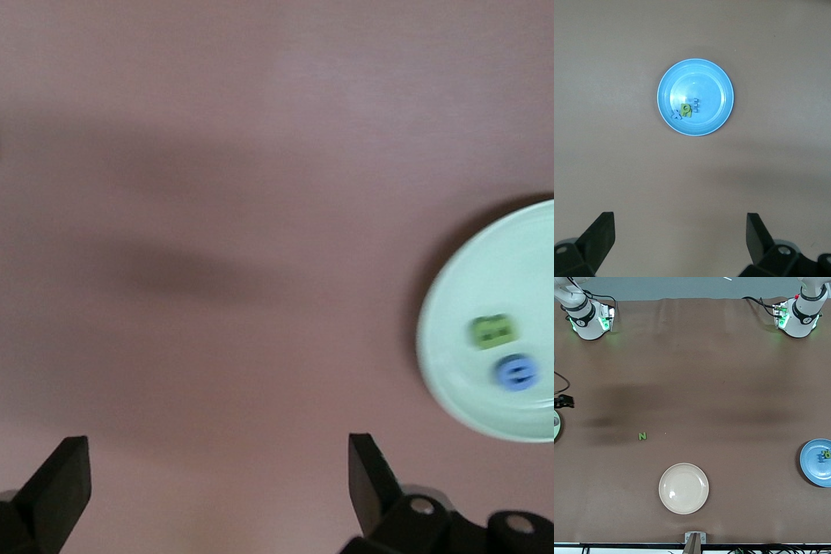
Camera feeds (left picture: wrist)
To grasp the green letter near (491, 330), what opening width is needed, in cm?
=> Approx. 3.4 cm
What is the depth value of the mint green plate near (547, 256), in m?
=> Approx. 0.334 m
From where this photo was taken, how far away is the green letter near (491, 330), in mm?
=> Approx. 354 mm
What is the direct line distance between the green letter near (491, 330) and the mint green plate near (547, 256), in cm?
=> Approx. 6.9 cm
